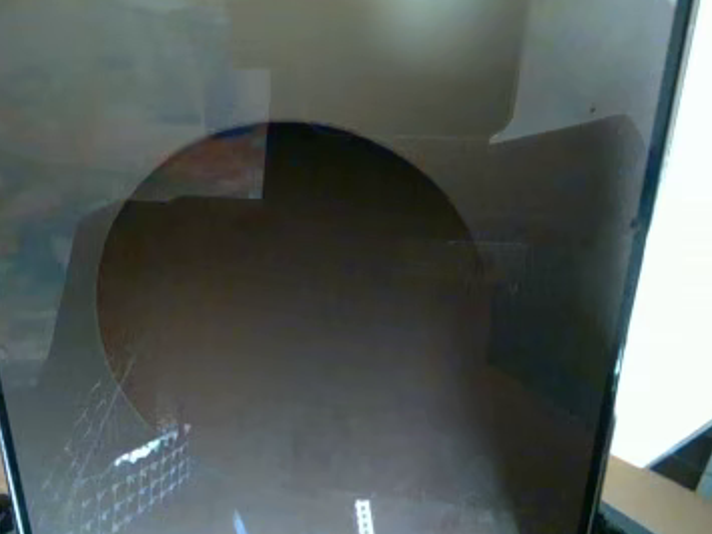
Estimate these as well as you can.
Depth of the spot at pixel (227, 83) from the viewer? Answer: 70 mm
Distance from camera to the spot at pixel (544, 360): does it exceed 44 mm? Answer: Yes
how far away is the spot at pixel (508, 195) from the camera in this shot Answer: 74 mm
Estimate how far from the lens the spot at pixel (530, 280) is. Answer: 78 mm
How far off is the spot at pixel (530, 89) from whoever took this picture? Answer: 71 mm
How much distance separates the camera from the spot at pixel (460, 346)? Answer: 80 mm
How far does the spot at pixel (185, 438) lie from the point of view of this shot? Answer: 83 mm
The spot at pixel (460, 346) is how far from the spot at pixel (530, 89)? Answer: 30 mm
